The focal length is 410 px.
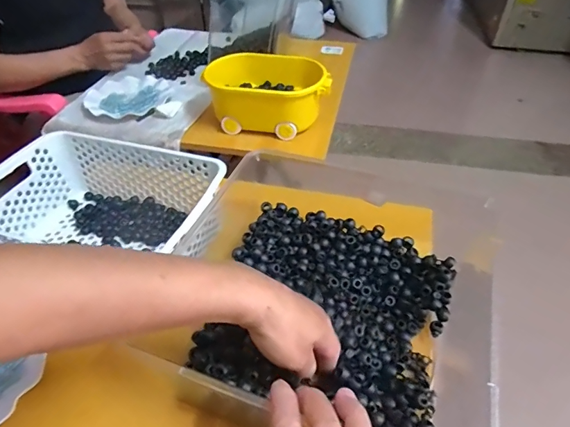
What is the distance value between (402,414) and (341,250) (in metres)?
0.196

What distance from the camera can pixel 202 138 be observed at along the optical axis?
0.819 m

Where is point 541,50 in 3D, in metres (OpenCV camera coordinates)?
(1.491, -0.944, 2.366)

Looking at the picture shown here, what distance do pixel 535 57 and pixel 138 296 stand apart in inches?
110.75

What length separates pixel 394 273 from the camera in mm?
506

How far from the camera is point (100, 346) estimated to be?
471mm

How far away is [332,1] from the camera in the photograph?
244.7 centimetres

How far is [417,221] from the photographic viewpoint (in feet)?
1.982

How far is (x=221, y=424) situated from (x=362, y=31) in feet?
8.043

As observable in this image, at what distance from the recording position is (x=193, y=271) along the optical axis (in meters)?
0.289

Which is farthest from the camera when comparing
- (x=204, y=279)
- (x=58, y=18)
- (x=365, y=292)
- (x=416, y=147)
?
(x=416, y=147)

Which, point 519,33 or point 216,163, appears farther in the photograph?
point 519,33

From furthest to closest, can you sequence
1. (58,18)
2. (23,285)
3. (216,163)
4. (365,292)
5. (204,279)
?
(58,18) → (216,163) → (365,292) → (204,279) → (23,285)

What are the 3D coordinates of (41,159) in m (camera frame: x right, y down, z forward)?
(-0.367, -0.082, 0.616)

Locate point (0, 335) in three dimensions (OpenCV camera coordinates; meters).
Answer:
(-0.150, 0.064, 0.215)

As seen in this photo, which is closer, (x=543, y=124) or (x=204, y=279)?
(x=204, y=279)

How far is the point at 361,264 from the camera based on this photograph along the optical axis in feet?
1.699

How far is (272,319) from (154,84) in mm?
802

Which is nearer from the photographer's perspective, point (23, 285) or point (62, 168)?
point (23, 285)

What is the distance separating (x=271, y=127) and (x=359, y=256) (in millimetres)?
372

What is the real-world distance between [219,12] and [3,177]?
224.0cm

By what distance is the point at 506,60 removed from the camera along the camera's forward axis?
2403 mm

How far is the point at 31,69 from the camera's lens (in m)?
0.970
